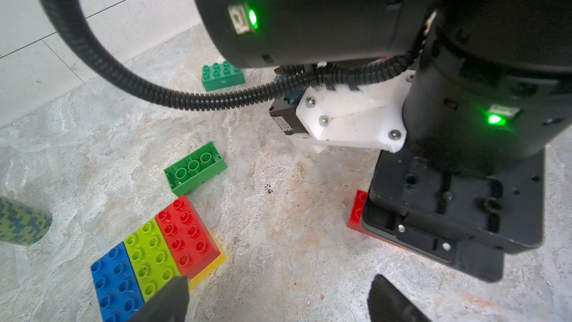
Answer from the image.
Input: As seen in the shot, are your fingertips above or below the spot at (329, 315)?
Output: above
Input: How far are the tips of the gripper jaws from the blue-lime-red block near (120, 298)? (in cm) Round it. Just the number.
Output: 16
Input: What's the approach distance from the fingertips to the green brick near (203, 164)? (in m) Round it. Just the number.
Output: 0.16
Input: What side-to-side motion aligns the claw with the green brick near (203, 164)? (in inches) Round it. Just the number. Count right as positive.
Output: -3
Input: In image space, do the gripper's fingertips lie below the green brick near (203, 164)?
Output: yes
